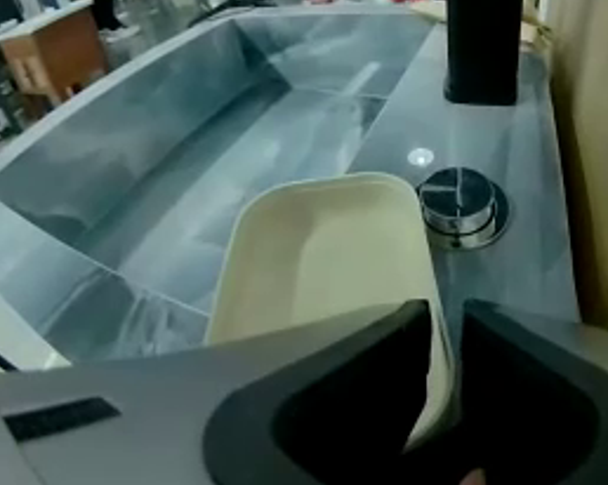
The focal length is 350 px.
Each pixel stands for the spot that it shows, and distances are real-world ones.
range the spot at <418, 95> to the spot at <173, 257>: 288 mm
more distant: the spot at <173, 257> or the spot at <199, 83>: the spot at <199, 83>
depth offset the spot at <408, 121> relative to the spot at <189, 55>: -262 mm
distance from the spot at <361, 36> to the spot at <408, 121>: 291 mm
